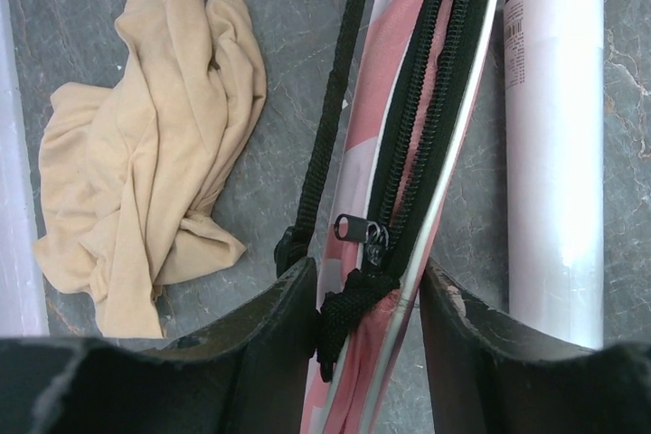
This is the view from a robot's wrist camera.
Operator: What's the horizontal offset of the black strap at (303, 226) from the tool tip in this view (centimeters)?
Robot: left by 3.0 cm
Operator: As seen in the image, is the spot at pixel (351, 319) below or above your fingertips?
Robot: below
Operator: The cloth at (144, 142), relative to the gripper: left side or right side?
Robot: left
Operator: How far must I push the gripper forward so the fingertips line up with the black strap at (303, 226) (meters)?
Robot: 0.033 m
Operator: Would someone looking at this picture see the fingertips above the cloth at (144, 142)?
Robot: no
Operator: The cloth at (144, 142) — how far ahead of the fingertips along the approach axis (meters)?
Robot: 0.183 m
